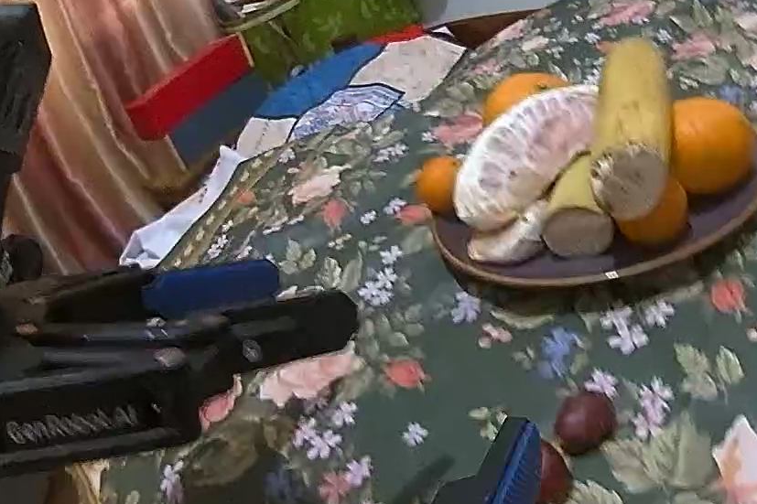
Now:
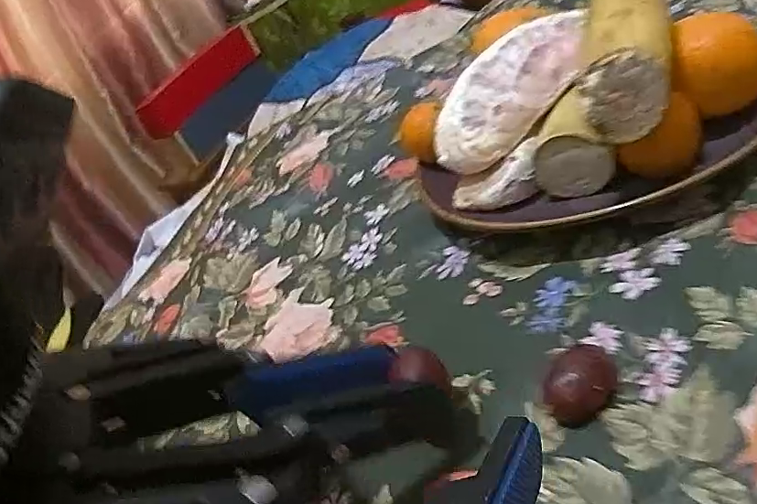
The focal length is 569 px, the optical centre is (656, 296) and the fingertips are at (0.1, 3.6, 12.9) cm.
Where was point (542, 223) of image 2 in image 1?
[551, 282]
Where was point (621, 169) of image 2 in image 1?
[619, 237]
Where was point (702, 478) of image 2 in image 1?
[684, 500]
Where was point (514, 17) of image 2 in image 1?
[527, 84]
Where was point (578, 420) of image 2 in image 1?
[582, 450]
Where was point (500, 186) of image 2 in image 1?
[511, 243]
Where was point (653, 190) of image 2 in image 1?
[646, 259]
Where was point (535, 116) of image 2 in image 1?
[545, 182]
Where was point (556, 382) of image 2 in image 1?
[566, 420]
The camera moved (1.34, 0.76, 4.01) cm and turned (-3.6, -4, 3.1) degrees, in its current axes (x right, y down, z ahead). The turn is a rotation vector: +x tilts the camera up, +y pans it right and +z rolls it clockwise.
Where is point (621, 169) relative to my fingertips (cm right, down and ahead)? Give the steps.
Same point in image 1: (619, 237)
Lens distortion: small
Without the rotation = (619, 237) rotated by (3.6, 4, -3.1) degrees = (654, 202)
Shift in x = 654 - 621 = 33 px
Pixels from centre = 654 - 656 = -2 px
Depth = (focal length * move right - pixels from centre * move ahead) / shift = (569 * 1.34 - (-2) * 4.01) / 33 = (762.46 - (-8.02)) / 33 = 770.48 / 33 = 23.3 cm
Right of the camera = (x - centre x) * depth / focal length = (621 - 656) * 23.3 / 569 = -1.4 cm
Down from the camera = (y - centre y) * depth / focal length = (169 - 296) * 23.3 / 569 = -5.2 cm
Offset = (right, down, depth) - fingertips = (-1.4, -5.2, 23.3) - (0.1, 3.6, 12.9) = (-1.5, -8.8, 10.4) cm
Between the fingers? no
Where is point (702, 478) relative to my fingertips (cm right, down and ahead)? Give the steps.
Same point in image 1: (684, 500)
Lens distortion: small
Without the rotation = (684, 500) rotated by (3.6, 4, -3.1) degrees = (733, 459)
Shift in x = 733 - 702 = 31 px
Pixels from centre = 733 - 656 = 77 px
Depth = (focal length * move right - pixels from centre * move ahead) / shift = (569 * 1.34 - 77 * 4.01) / 31 = (762.46 - 308.77) / 31 = 453.69 / 31 = 14.6 cm
Right of the camera ≈ 1.2 cm
Down from the camera ≈ 4.9 cm
Offset = (right, down, depth) - fingertips = (1.2, 4.9, 14.6) - (0.1, 3.6, 12.9) = (1.1, 1.3, 1.7) cm
Between the fingers? maybe
